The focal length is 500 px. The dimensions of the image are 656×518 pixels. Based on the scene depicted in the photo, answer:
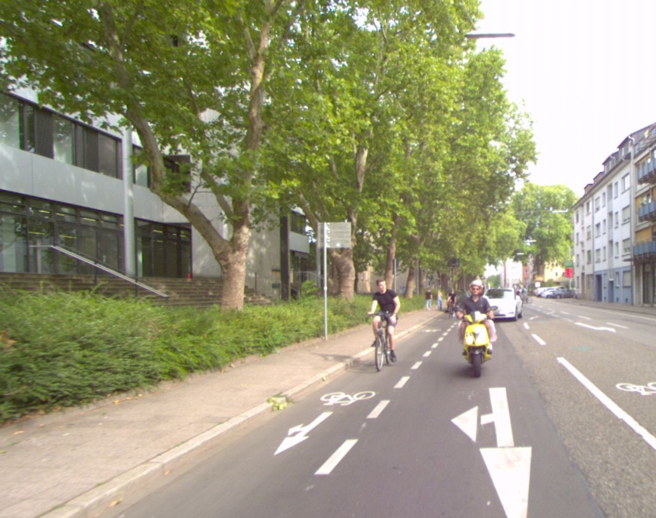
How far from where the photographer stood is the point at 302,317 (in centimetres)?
1582

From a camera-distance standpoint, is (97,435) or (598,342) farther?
(598,342)

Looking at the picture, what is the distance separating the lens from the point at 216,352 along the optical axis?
32.8 feet

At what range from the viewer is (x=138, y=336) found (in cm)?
831

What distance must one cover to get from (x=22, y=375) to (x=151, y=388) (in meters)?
2.08

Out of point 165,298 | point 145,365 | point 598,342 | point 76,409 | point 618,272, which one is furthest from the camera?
point 618,272

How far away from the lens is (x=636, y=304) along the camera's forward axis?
109 feet

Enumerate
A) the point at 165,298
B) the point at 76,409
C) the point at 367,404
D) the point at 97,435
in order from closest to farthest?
the point at 97,435 < the point at 76,409 < the point at 367,404 < the point at 165,298

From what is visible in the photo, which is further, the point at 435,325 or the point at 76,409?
the point at 435,325

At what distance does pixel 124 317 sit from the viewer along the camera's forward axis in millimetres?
9045

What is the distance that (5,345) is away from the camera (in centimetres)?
697

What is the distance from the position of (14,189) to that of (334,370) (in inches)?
712

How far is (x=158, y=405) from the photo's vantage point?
26.7ft

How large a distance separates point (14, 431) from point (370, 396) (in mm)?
4241

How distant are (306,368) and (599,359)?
6145 mm

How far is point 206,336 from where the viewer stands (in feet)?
32.9

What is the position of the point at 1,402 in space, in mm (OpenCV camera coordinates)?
(-3077, 1476, 6202)

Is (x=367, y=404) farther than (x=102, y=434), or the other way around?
(x=367, y=404)

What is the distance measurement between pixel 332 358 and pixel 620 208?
3862 centimetres

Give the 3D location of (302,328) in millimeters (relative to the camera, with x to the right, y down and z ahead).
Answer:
(-530, 1877, 14289)

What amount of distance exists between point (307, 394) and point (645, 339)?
9.80 meters

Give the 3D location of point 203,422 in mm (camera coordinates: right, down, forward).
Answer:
(-1447, 2082, 6999)

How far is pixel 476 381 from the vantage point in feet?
26.9
